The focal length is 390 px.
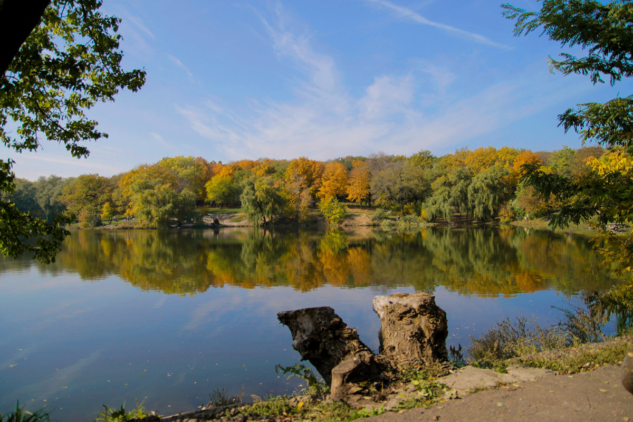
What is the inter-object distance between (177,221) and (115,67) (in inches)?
1942

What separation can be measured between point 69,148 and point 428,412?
266 inches

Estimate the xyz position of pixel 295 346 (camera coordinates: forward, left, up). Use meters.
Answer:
(5.66, 0.31, -1.98)

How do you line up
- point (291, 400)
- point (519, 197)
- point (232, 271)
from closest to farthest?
point (291, 400) < point (232, 271) < point (519, 197)

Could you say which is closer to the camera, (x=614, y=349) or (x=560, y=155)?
(x=614, y=349)

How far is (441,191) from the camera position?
48906mm

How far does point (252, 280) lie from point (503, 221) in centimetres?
4013

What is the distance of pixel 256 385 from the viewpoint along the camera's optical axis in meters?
6.36

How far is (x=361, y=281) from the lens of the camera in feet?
50.7

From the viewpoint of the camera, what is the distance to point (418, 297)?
610 centimetres

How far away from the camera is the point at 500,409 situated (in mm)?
3998

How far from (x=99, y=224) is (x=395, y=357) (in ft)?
202

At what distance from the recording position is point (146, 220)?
49688 millimetres

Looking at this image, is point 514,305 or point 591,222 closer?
point 591,222

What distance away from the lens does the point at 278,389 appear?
622 centimetres

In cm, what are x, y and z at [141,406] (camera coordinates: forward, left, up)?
(494, 224, -249)

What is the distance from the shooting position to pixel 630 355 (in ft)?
12.9

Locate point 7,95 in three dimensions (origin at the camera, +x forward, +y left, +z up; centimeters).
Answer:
(531, 423, 159)

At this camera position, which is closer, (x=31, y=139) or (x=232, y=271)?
(x=31, y=139)

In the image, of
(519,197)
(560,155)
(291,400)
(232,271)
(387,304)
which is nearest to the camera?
(291,400)

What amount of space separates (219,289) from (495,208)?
42.1 meters

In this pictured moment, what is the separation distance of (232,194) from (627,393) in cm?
6627

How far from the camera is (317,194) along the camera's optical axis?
204 ft
